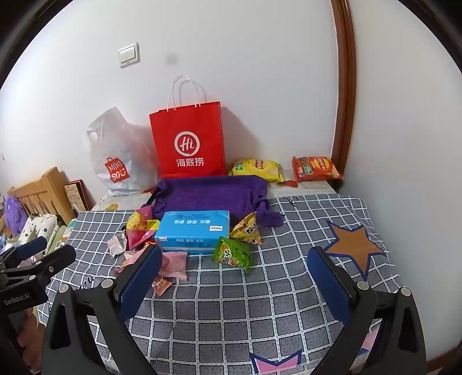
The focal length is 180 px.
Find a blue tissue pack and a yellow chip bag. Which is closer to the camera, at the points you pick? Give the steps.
Blue tissue pack: at (195, 232), depth ≈ 34.4 cm
Yellow chip bag: at (267, 170), depth ≈ 61.9 cm
Comparison: 34.4 < 61.9
Answer: blue tissue pack
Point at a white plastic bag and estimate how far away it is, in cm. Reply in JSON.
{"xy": [122, 161], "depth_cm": 51.1}
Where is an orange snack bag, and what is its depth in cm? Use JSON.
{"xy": [318, 168], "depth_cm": 61.6}
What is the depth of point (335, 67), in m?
0.459
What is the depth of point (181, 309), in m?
0.249
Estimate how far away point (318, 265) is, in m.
0.092
